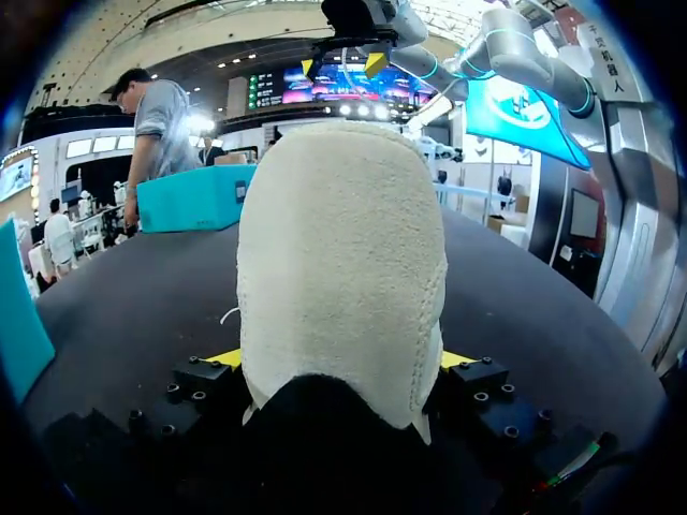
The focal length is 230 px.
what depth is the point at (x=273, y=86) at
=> The z-distance from the camera to the point at (x=273, y=86) is 426.5cm.
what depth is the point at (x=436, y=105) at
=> The z-distance from the camera to the point at (x=436, y=105) is 406.1cm.
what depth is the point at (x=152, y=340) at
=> The z-distance from the camera to the point at (x=152, y=340) is 13.0cm.
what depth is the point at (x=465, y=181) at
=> The z-distance from the camera to the point at (x=465, y=181) is 398.2cm.
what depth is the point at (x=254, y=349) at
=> The z-distance from the camera to the point at (x=254, y=349) is 6.2cm.
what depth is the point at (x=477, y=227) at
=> The z-distance from the camera to the point at (x=477, y=227) is 49.7cm.
